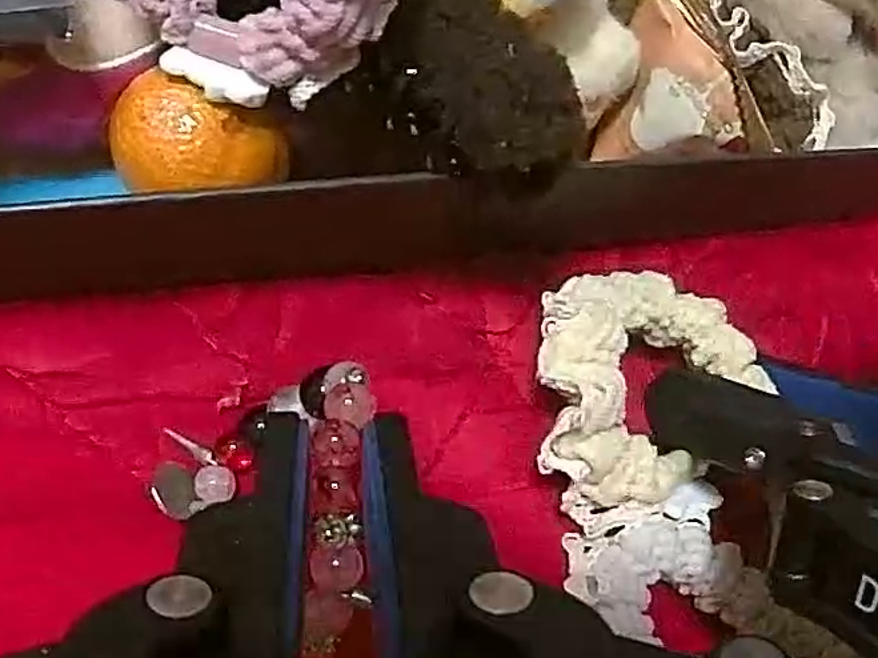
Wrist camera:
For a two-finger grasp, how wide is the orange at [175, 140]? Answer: about 0.8 inches
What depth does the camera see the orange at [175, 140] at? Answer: about 6.2 inches
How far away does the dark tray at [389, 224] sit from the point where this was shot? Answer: about 6.8 inches
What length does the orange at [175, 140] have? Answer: about 1.4 inches
